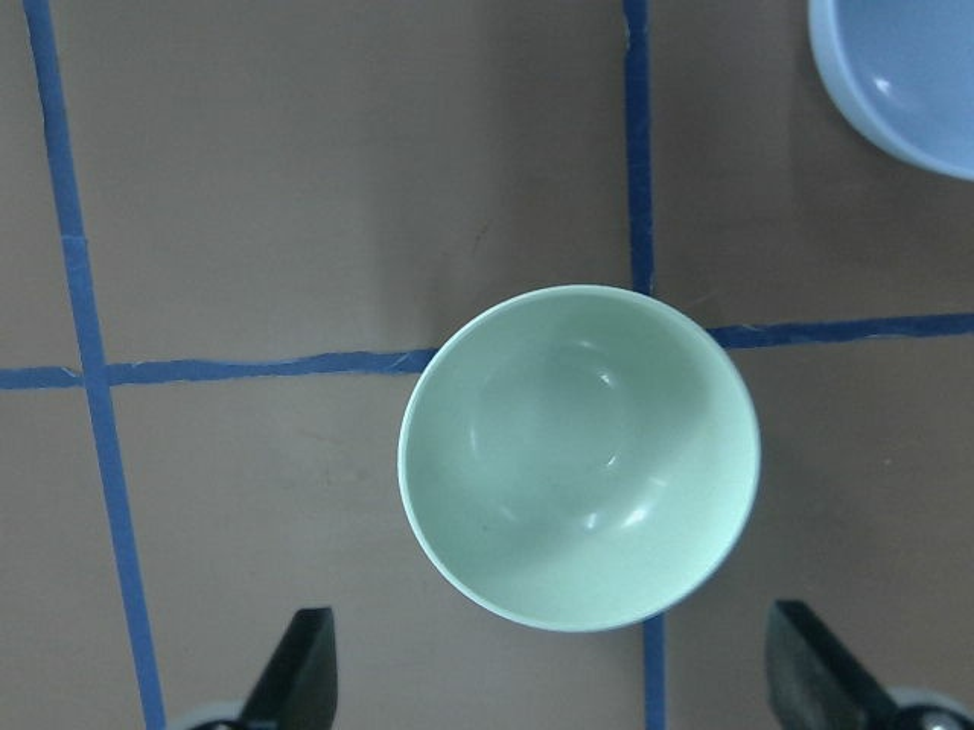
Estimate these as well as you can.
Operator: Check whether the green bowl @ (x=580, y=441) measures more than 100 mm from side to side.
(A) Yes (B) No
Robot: (A)
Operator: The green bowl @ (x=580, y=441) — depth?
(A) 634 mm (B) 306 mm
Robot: (B)
